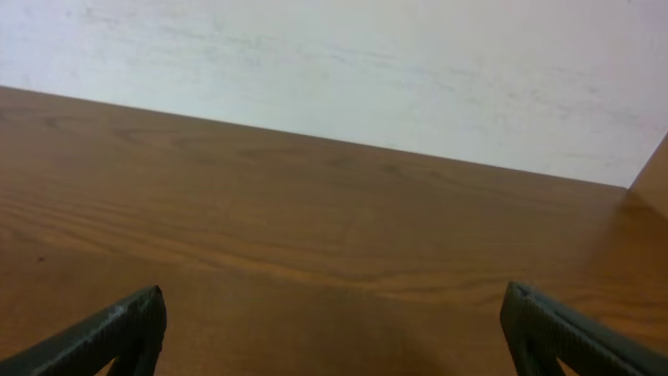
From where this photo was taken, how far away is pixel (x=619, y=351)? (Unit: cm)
6.0 cm from the camera.
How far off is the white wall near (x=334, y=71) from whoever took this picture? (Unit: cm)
Looks like 53.8 cm.
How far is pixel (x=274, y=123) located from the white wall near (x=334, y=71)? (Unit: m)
It's about 0.134 m.
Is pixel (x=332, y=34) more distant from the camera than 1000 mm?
no
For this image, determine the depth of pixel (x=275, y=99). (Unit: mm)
Pixel (x=275, y=99) sits about 569 mm away.
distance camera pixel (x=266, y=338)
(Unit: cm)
Around 26.6 cm.
